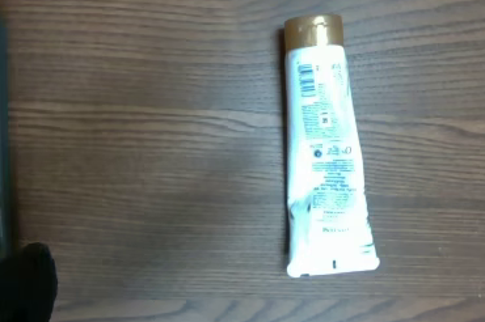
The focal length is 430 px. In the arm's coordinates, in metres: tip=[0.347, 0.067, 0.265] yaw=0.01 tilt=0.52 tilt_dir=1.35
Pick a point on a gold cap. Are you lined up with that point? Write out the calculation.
Gold cap: at (315, 30)
Where the gripper would land: (228, 172)
Offset right in the picture ≈ 0.064 m
Offset up in the picture ≈ 0.112 m
Picture right, in the arm's axes = (cos(yaw), sin(yaw)) = (cos(0.01), sin(0.01)) = (1.000, 0.010)
Picture up, in the arm's axes = (-sin(yaw), cos(yaw)) = (-0.010, 1.000)
Move = offset right · picture right + offset up · picture up = 0.064 · (1.000, 0.010) + 0.112 · (-0.010, 1.000) = (0.063, 0.113) m
New position = tip + move = (0.347, 0.067) + (0.063, 0.113) = (0.410, 0.180) m
Distance to move = √(0.063² + 0.113²) = 0.129 m
Lined up (within 0.02 m)? 0.129 ≥ 0.02, so no
